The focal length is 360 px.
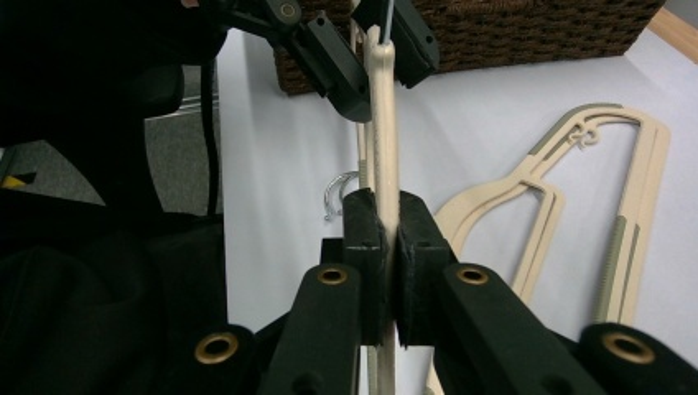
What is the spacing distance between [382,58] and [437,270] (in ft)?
0.161

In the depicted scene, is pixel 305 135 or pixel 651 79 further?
pixel 651 79

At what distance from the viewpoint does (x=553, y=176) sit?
11.37 inches

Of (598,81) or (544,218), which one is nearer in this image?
(544,218)

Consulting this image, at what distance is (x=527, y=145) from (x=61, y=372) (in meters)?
0.374

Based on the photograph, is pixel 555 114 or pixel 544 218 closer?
pixel 544 218

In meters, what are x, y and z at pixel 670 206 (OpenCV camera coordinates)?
(0.247, 0.006, 0.271)

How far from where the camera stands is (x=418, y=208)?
0.096 m

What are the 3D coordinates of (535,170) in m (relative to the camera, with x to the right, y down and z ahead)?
(0.153, -0.023, 0.289)

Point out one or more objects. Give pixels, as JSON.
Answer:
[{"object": "cream plastic hanger", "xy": [382, 124]}]

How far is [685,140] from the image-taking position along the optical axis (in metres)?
0.311

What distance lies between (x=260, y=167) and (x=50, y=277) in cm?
16.9

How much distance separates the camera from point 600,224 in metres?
0.262

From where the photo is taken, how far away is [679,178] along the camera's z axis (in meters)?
0.287

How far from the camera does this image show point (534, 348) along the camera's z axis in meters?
0.053

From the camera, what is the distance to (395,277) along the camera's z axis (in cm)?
8.8

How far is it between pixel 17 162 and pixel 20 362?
139.0cm

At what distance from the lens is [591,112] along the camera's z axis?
325 mm
